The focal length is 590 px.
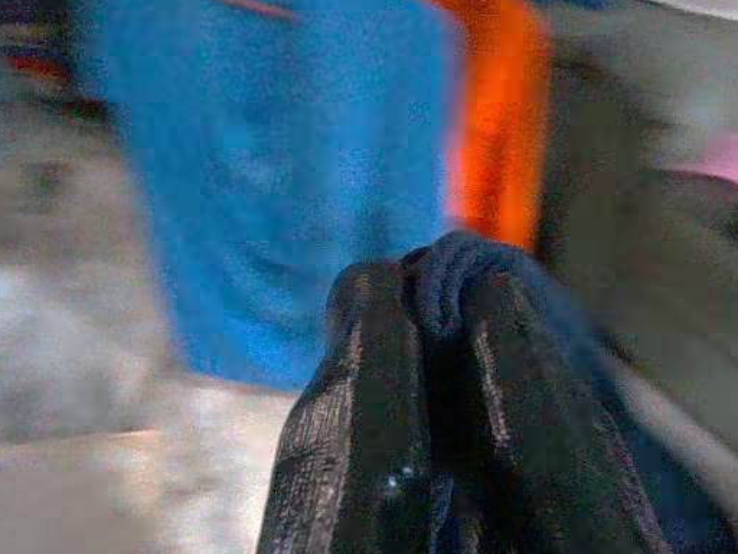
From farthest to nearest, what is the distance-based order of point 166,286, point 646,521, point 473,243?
point 166,286 → point 473,243 → point 646,521

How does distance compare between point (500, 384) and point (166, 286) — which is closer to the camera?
point (500, 384)

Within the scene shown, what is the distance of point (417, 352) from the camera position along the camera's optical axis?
7.1cm

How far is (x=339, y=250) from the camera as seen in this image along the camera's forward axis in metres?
0.751

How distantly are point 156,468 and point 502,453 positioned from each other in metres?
0.975

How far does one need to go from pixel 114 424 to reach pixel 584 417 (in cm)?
103.9

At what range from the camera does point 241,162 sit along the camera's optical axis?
70.4 centimetres

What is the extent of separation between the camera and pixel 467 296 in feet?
0.266

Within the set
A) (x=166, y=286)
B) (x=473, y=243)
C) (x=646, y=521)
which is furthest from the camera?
(x=166, y=286)

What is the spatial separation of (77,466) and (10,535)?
0.386ft

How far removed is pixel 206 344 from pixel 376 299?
86.2 cm

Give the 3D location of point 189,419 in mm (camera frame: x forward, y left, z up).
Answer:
(997, 299, -237)

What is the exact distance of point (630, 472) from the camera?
0.061 meters

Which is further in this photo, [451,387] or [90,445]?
[90,445]

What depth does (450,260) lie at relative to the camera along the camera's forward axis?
8.7 cm

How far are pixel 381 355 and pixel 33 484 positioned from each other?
3.362ft

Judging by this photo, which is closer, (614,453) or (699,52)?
(614,453)

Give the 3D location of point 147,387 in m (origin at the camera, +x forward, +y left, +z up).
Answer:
(1.038, 0.384, -0.191)

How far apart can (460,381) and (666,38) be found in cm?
104.0

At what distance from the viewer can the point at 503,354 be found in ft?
0.225

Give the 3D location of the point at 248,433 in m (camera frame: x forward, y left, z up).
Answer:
(0.985, 0.198, -0.259)

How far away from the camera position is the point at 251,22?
62.2 cm

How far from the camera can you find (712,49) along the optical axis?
90.7 cm
